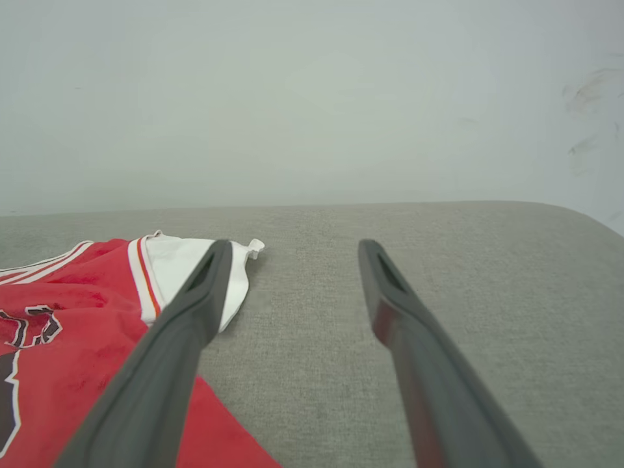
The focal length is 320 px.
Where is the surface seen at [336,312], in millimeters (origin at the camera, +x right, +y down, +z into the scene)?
(19, 62, 251)

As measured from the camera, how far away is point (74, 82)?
0.51m

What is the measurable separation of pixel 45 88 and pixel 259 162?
397mm

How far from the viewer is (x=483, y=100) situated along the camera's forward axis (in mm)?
522

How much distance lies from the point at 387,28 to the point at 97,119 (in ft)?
1.68

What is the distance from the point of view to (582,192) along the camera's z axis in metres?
0.60

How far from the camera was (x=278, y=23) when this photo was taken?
46.9 centimetres

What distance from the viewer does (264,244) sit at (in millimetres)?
334

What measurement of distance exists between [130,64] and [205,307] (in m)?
0.58

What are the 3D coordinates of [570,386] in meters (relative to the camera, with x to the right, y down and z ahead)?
(0.162, 0.096, 0.203)

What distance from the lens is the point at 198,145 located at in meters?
0.56

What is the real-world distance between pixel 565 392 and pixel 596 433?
26mm

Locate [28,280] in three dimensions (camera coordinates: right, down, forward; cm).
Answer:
(-25.9, 4.3, 26.8)

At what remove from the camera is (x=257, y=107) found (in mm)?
528

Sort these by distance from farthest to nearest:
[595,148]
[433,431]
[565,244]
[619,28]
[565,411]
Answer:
[595,148] > [619,28] > [565,244] > [565,411] > [433,431]

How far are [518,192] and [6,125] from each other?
966 mm

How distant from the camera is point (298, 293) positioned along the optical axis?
269 millimetres

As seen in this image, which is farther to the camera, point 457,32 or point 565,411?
point 457,32

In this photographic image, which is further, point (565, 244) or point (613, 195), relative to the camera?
point (613, 195)

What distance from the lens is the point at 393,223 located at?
0.38 meters

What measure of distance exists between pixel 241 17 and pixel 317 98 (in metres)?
0.17

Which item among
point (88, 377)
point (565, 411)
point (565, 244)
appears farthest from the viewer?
point (565, 244)

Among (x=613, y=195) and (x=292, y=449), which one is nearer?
(x=292, y=449)
